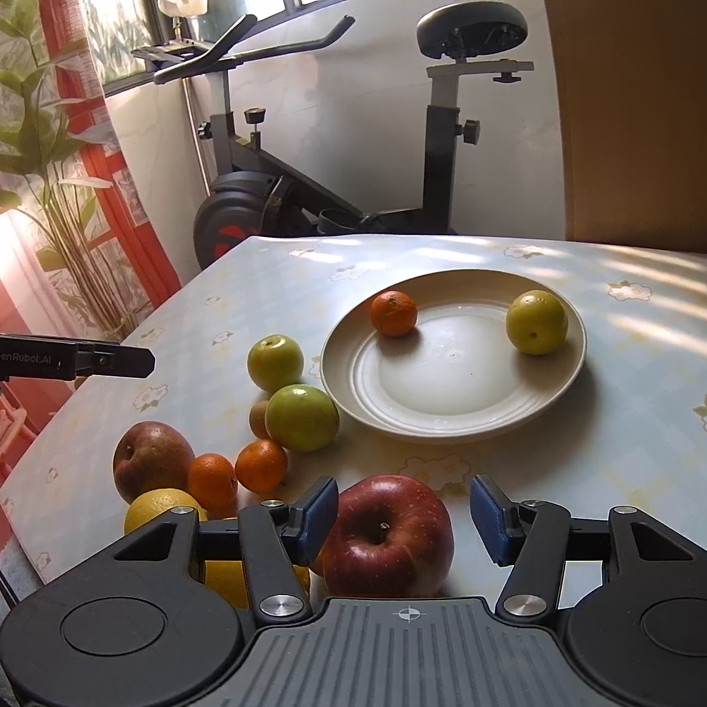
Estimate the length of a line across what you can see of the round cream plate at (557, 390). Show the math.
Physical size: about 19.3 cm
Edges: (320, 367), (586, 344)
Size in pixels = sqrt((586 - 320)^2 + (367 - 344)^2) = 267 px
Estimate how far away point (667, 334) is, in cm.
29.2
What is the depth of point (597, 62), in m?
0.308
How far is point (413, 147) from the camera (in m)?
1.021
